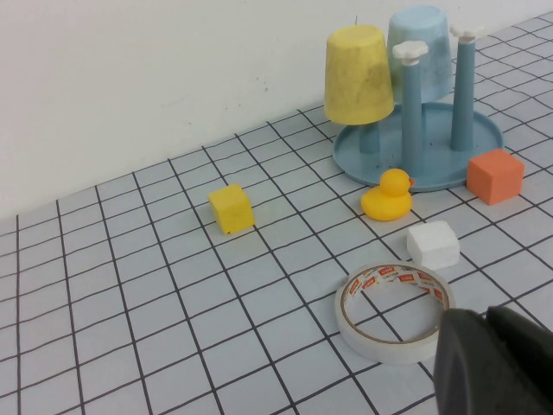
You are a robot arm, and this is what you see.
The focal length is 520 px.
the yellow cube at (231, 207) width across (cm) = 3.7
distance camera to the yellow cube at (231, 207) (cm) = 52.5
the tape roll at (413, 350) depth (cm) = 37.8
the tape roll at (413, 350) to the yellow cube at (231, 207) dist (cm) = 23.1
